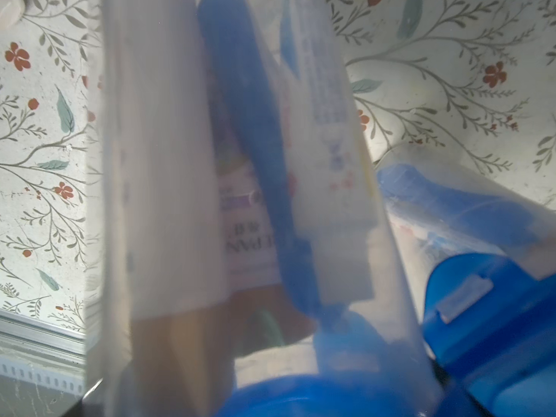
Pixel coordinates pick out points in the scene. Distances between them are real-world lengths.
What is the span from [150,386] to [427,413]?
78 millimetres

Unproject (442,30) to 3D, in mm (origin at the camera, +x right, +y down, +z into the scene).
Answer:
(105, -105, 160)

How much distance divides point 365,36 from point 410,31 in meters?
0.028

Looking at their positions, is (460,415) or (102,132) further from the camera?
(102,132)

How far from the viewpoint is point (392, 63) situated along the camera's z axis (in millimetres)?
170

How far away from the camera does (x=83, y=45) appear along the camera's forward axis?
0.579 feet

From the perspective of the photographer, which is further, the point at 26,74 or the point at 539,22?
the point at 26,74

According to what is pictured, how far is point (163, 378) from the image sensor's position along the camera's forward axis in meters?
0.075

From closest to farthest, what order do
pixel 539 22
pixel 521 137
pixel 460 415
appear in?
pixel 460 415 → pixel 539 22 → pixel 521 137

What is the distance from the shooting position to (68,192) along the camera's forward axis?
0.745 feet

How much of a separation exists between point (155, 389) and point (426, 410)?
0.249 ft

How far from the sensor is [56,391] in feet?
1.189

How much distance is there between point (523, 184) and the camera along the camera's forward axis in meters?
0.199

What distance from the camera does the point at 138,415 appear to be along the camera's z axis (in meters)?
0.071

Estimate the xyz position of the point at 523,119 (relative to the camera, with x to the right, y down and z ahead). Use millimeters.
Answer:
(175, -59, 180)

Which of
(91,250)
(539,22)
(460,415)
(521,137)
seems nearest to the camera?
(460,415)

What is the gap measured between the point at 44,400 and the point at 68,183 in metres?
0.355

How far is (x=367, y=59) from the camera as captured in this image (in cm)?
17.0

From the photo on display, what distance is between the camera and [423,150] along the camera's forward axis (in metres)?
0.188

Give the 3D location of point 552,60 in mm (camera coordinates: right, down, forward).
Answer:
(178, -89, 163)

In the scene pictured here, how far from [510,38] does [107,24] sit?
26.1cm

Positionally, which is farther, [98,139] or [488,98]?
[98,139]

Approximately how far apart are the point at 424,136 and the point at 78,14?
0.250 metres
